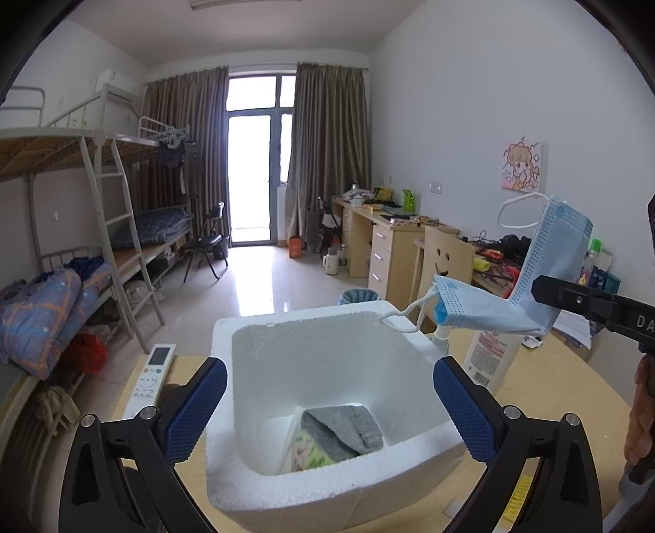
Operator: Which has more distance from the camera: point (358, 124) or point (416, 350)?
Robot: point (358, 124)
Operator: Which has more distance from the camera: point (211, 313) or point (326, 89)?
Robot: point (326, 89)
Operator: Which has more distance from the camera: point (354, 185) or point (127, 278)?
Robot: point (354, 185)
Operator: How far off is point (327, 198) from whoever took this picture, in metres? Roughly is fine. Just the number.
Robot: 3.3
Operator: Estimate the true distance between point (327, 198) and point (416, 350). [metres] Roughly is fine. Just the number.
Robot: 3.4
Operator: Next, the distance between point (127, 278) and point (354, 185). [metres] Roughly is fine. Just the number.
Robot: 2.7
